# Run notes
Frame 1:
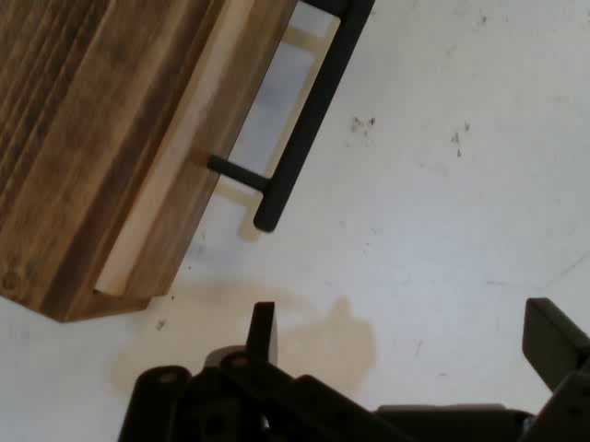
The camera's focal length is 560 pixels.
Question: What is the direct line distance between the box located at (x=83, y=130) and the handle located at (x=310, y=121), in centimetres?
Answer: About 13.4 centimeters

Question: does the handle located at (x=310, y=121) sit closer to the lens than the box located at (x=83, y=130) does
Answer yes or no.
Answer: No

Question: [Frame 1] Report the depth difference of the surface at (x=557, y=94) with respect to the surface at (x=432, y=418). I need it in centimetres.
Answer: About 31.0 centimeters

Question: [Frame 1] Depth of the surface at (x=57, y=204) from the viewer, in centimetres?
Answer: About 27.8 centimeters

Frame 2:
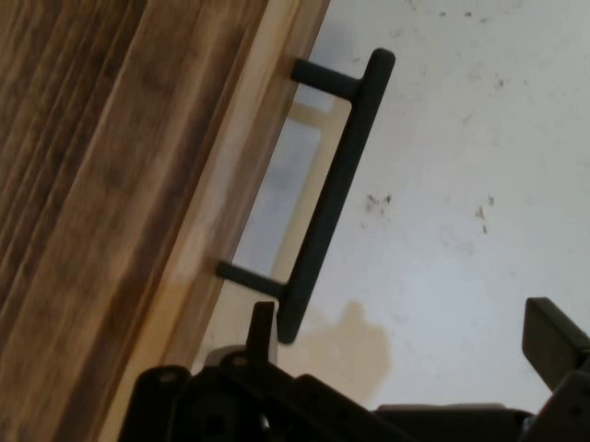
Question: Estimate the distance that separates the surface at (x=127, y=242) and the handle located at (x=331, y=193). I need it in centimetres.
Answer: About 11.9 centimeters

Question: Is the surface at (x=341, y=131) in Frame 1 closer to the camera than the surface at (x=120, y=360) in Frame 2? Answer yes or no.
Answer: No

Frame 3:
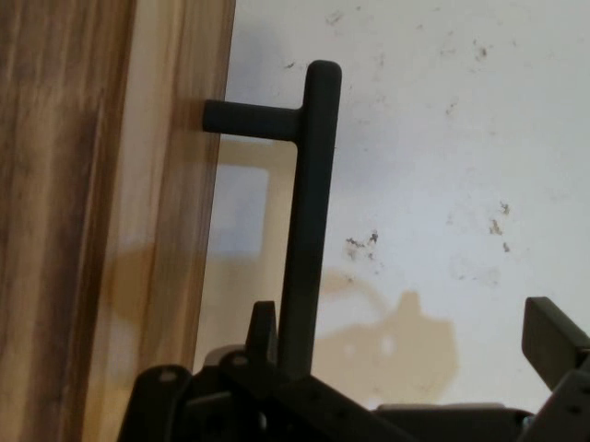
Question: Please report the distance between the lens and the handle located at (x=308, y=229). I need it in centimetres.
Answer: About 22.6 centimeters

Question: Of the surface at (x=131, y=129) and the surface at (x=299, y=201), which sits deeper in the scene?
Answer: The surface at (x=299, y=201)

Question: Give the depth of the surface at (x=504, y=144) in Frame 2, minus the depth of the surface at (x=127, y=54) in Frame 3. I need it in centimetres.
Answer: 22.5 centimeters

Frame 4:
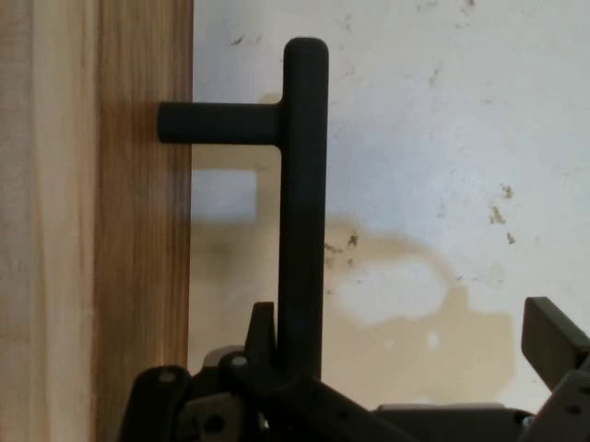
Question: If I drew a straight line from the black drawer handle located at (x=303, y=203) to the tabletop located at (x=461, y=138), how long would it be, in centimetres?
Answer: About 10.3 centimeters

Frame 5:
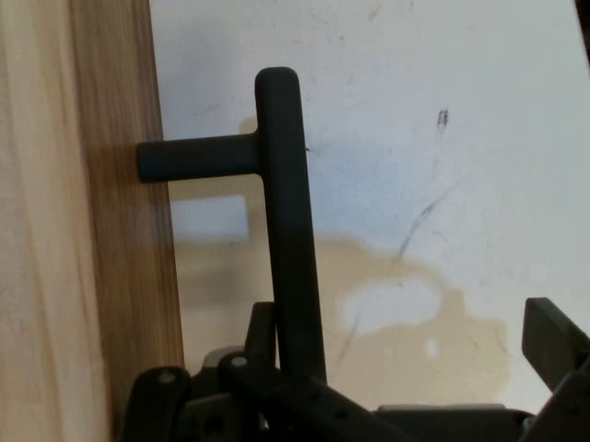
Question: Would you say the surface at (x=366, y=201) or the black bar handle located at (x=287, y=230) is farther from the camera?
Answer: The surface at (x=366, y=201)

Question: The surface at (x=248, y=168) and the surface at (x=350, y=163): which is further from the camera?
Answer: The surface at (x=350, y=163)

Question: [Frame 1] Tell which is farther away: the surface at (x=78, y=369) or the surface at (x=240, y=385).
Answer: The surface at (x=78, y=369)

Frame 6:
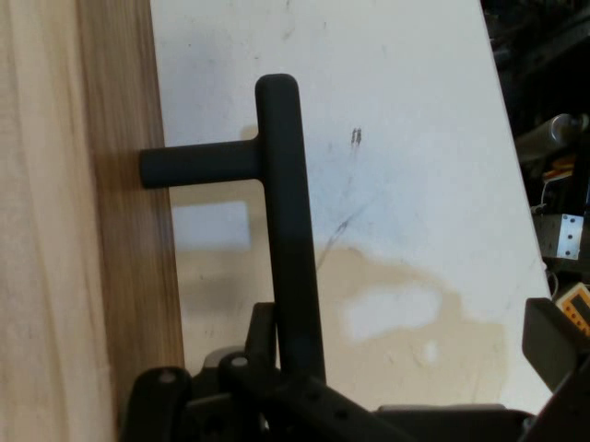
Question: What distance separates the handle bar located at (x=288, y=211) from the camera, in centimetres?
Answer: About 18.2 centimeters

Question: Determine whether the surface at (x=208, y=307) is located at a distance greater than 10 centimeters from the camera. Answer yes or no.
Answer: Yes

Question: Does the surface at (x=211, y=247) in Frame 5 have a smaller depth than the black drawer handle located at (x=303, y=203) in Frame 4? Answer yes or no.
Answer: No

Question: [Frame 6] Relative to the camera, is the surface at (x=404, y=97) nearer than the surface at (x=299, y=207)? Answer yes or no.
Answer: No

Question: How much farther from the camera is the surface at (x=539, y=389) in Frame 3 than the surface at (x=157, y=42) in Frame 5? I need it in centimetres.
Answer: 3.8 centimeters

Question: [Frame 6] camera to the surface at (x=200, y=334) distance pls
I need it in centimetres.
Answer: About 25.4 centimeters

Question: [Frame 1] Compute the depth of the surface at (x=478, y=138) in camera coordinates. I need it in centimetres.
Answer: About 41.7 centimeters

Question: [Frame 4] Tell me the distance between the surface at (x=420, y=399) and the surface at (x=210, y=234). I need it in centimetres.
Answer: About 12.0 centimeters

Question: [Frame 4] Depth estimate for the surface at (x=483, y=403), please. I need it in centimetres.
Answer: About 25.0 centimeters

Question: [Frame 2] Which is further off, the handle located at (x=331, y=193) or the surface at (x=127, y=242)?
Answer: The handle located at (x=331, y=193)

